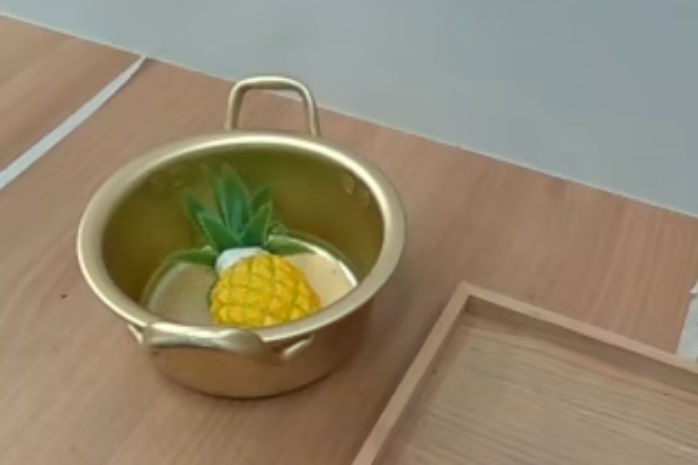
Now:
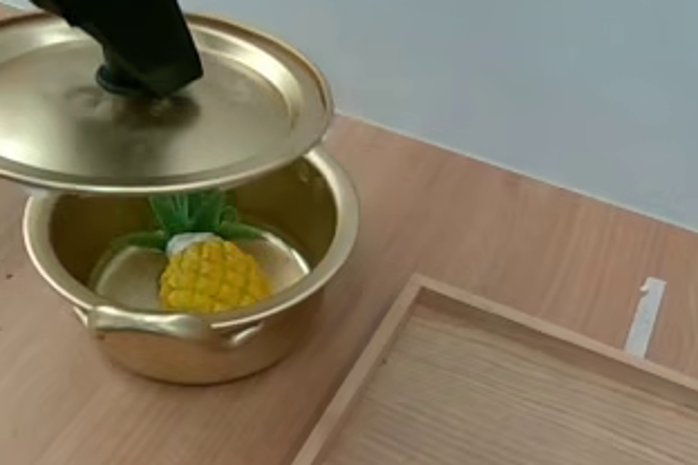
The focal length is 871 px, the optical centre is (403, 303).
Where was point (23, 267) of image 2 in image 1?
[77, 286]
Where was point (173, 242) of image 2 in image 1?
[222, 258]
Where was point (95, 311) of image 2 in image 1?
[148, 328]
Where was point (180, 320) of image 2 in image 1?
[231, 335]
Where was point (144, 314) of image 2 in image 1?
[196, 329]
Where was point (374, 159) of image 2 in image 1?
[418, 169]
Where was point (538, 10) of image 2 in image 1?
[578, 14]
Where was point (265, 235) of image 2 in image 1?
[312, 248]
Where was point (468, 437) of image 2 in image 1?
[521, 444]
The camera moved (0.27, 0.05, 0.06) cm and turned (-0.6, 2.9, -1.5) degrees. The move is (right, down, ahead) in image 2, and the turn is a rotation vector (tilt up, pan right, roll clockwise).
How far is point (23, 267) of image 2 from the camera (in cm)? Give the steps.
In image 1: (77, 286)
Lens distortion: small
Corrected for the turn = (77, 286) rotated by (0.6, -2.9, 1.5) degrees = (26, 267)
Disparity in x = 26 - 23 = 3 px, too small to triangulate
Estimated depth ≈ 49.6 cm
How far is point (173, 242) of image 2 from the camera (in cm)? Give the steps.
In image 1: (222, 258)
Lens distortion: small
Corrected for the turn = (222, 258) rotated by (0.6, -2.9, 1.5) degrees = (177, 243)
Disparity in x = 177 - 173 = 4 px, too small to triangulate
Estimated depth ≈ 45.4 cm
